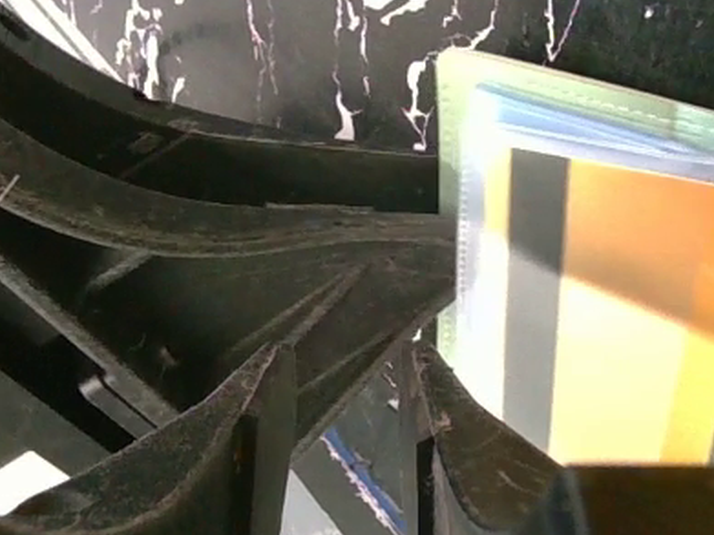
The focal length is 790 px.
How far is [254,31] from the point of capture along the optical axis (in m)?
0.27

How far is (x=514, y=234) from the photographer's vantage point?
0.19m

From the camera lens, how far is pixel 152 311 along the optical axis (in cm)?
15.8

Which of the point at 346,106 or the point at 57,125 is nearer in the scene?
the point at 57,125

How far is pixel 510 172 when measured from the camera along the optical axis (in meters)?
0.19

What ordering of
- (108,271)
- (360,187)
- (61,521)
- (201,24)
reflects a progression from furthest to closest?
(201,24) > (360,187) > (108,271) > (61,521)

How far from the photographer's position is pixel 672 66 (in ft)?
0.48

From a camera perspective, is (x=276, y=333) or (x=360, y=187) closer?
(x=276, y=333)

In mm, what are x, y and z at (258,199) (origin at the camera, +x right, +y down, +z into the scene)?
(-23, -16, 190)

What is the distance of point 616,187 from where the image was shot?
0.17 meters

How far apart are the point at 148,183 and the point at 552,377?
107 millimetres

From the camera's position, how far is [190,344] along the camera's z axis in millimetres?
166

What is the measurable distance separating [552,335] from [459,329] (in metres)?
0.03

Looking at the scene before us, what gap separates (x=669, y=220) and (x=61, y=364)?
0.401 ft

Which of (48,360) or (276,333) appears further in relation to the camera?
(276,333)

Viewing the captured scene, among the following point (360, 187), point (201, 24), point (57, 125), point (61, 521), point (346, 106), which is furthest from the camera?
point (201, 24)

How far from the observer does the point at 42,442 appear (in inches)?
6.05

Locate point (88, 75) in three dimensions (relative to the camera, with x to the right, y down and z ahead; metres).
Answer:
(-0.060, -0.043, 0.180)

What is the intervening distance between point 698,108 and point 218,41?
195mm

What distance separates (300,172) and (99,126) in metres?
0.05

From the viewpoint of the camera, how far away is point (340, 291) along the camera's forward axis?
6.77 inches

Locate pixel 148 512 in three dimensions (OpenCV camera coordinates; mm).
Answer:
(-17, 21, 67)

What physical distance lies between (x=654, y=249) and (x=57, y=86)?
12.9cm
